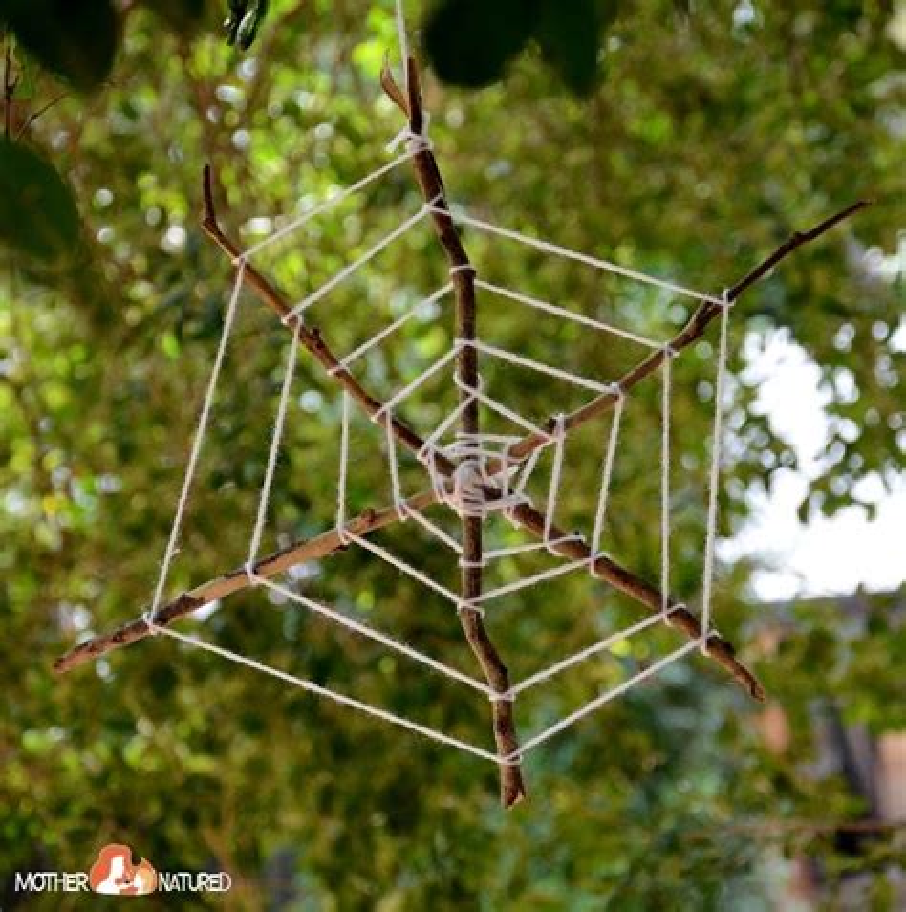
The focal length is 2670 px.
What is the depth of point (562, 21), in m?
0.744
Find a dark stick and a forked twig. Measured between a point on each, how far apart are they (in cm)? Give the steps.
Dark stick: at (469, 425), depth ≈ 106.0 cm
Forked twig: at (444, 463), depth ≈ 104.3 cm
Difference in the image plane ≈ 1.8 cm
Depth difference = 106.0 - 104.3 = 1.7 cm
Total distance = sqrt(difference in the image plane^2 + depth difference^2) = sqrt(1.8^2 + 1.7^2) = 2.5 cm
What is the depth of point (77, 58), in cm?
70.8
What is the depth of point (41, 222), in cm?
77.5
